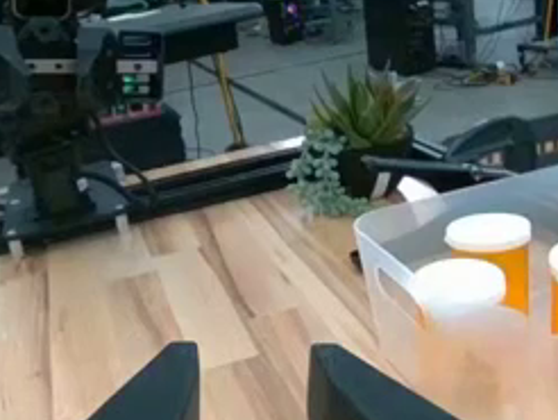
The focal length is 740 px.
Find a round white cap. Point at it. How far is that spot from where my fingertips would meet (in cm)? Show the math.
Where the fingertips would meet: pixel (267, 371), depth ≈ 10.9 cm
Round white cap: pixel (493, 230), depth ≈ 40.8 cm
Ahead = object depth - fingertip depth = 40.8 - 10.9 = 29.9 cm
Right of the fingertips ≈ 15.5 cm
Down from the fingertips ≈ -2.7 cm
Distance = sqrt(ahead^2 + right^2 + down^2) = sqrt(29.9^2 + 15.5^2 + (-2.7)^2) = 33.8 cm
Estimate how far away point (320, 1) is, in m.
5.076
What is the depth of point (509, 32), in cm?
475.2
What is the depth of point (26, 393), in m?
0.478
